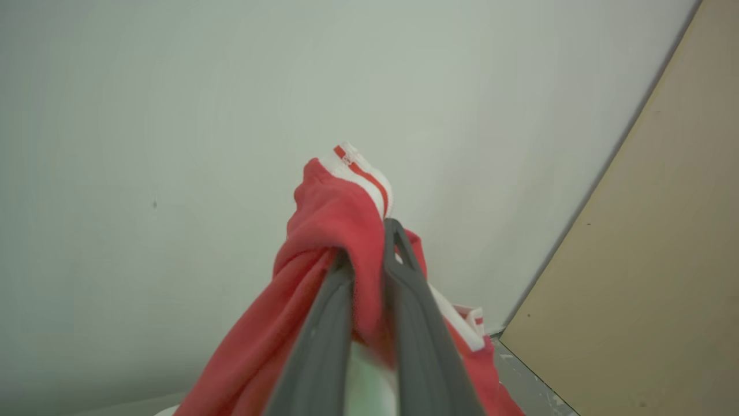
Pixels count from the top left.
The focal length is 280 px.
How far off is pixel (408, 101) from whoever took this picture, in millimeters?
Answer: approx. 466 millimeters
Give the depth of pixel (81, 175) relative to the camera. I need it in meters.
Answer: approx. 0.32 meters
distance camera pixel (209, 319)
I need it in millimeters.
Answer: approx. 492 millimeters
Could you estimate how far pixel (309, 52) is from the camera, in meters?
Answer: approx. 0.37 meters
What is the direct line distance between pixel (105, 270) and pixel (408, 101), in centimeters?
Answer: approx. 52 centimeters
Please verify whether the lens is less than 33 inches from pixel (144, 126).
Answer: yes
